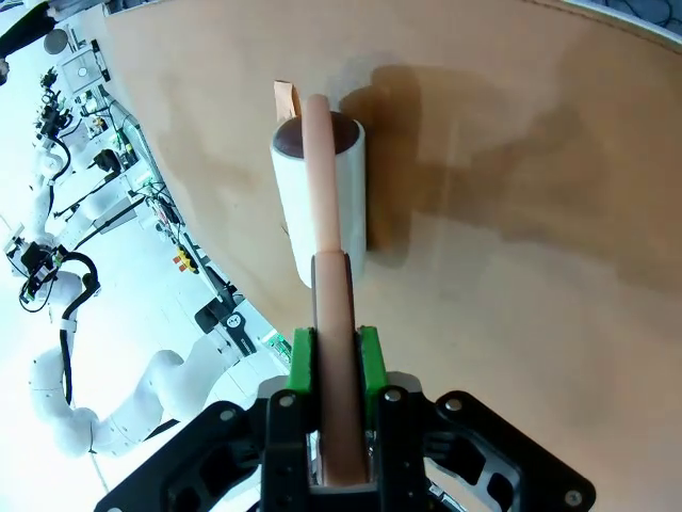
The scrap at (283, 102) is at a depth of 22.7 centimeters.
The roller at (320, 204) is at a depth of 15.2 centimeters.
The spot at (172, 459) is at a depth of 8.9 centimeters.
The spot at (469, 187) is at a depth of 15.4 centimeters.
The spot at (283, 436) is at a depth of 9.9 centimeters.
